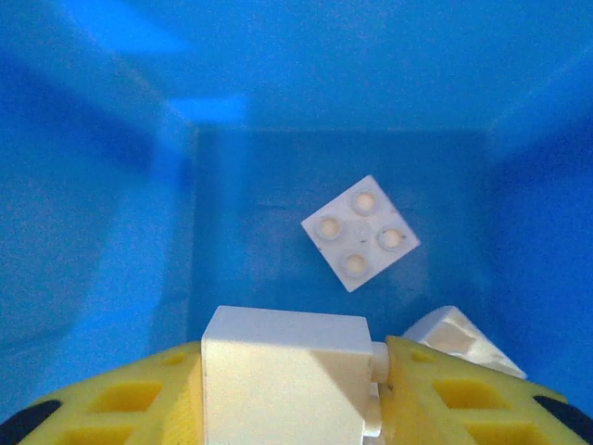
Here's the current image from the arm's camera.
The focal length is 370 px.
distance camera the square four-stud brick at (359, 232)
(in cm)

Estimated at 13.3 cm.

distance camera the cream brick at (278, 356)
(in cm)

Estimated at 7.8 cm.

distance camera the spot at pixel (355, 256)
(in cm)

Estimated at 13.1 cm.

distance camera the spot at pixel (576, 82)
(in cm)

Estimated at 10.1 cm.

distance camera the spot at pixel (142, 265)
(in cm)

Estimated at 12.4 cm.

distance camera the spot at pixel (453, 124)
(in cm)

Estimated at 14.6 cm.

